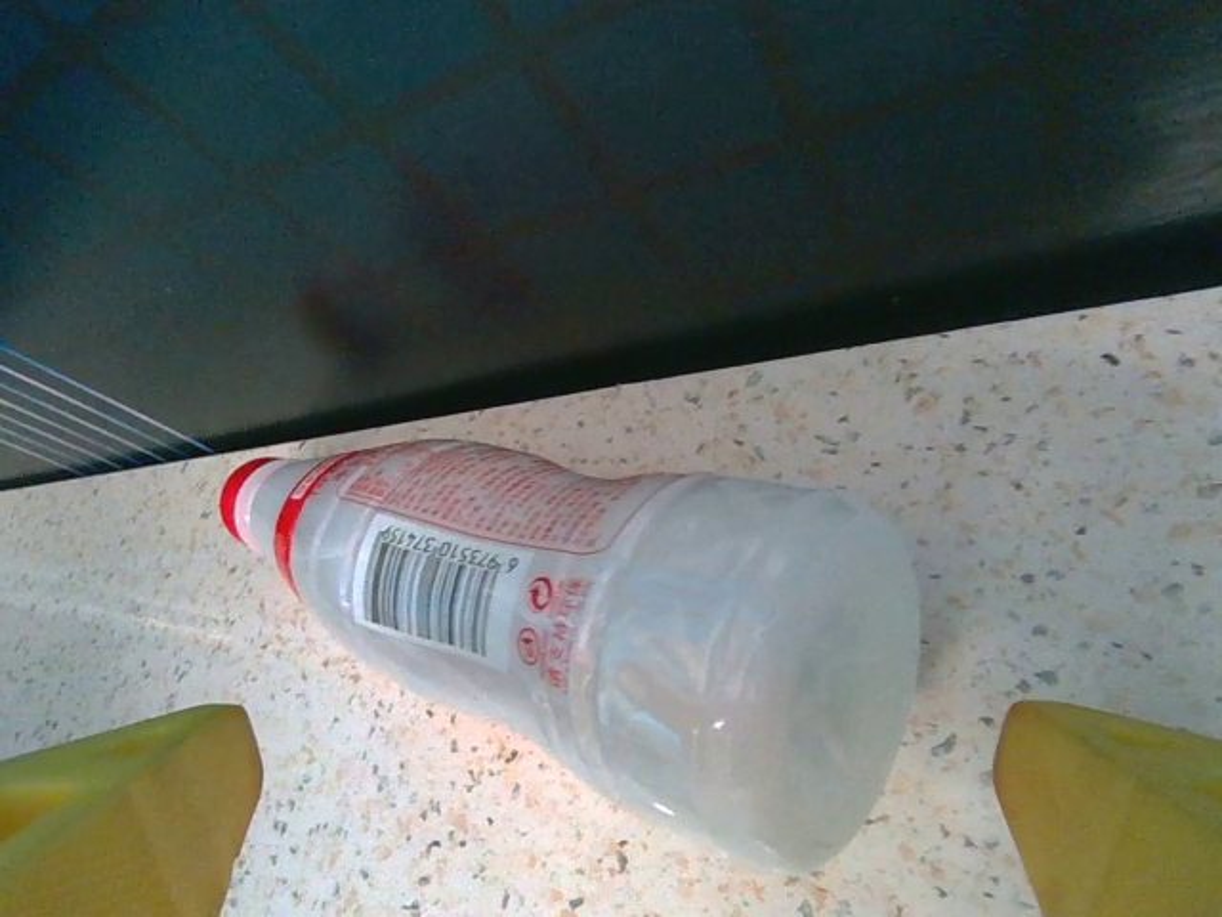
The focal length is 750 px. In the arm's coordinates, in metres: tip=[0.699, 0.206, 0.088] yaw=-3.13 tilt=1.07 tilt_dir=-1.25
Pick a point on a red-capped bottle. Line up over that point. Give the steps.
Red-capped bottle: pixel (611, 612)
Spot straight below the gripper: (638, 748)
Error right in the picture ≈ -0.001 m
Error up in the picture ≈ 0.018 m
Picture right, in the arm's axes = (cos(yaw), sin(yaw)) = (cos(-3.13), sin(-3.13)) = (-1.000, -0.012)
Picture up, in the arm's axes = (-sin(yaw), cos(yaw)) = (0.012, -1.000)
Move = error right × picture right + error up × picture up = -0.001 × (-1.000, -0.012) + 0.018 × (0.012, -1.000) = (0.001, -0.018) m
Goal = tip + move = (0.699, 0.206) + (0.001, -0.018) = (0.700, 0.188) m
Length of the move = √(0.001² + (-0.018)²) = 0.018 m
Already lined up (within 0.02 m)? 0.018 < 0.02, so yes
